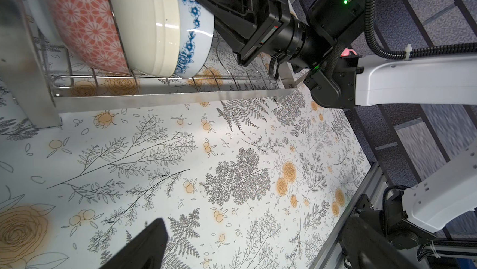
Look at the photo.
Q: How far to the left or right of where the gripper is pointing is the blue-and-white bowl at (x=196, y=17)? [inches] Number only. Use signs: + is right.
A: -2.4
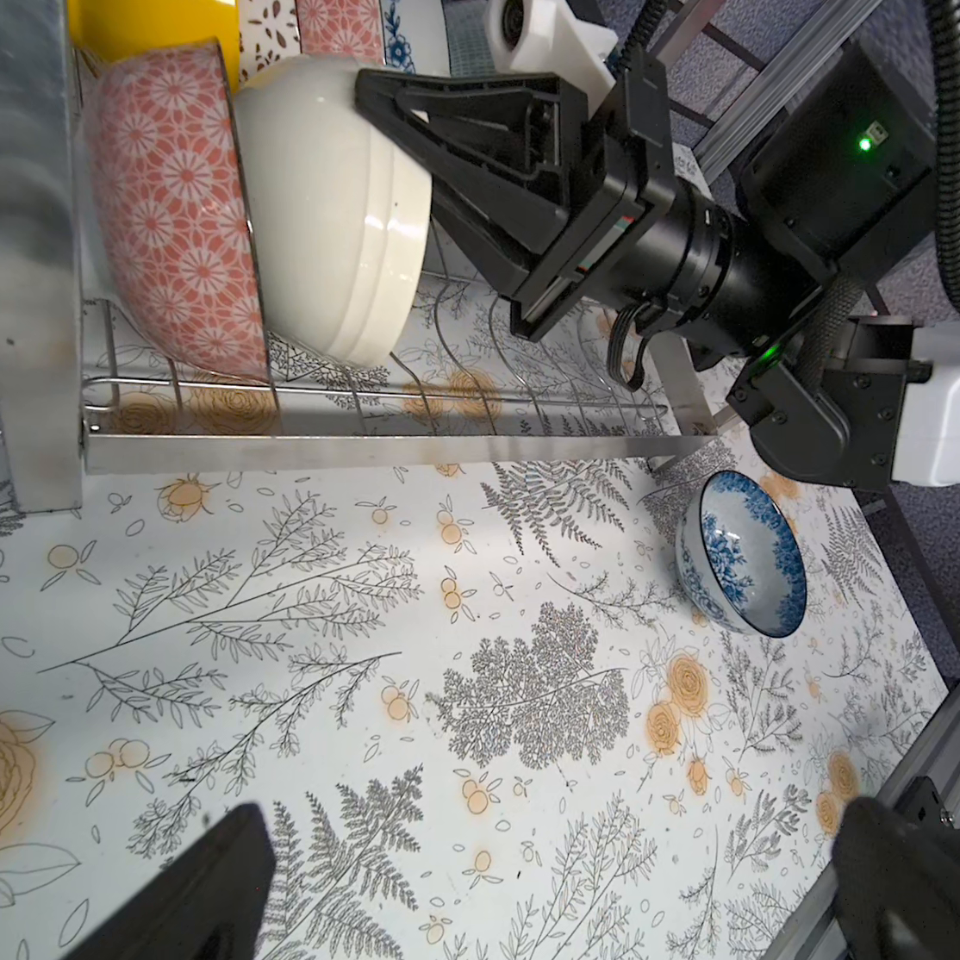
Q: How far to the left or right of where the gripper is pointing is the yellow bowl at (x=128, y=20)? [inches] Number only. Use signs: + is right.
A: -6.5
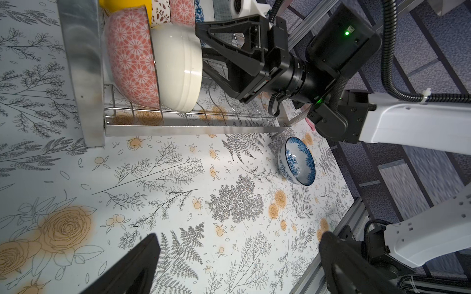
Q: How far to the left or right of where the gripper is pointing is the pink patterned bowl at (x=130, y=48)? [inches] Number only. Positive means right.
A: -4.3
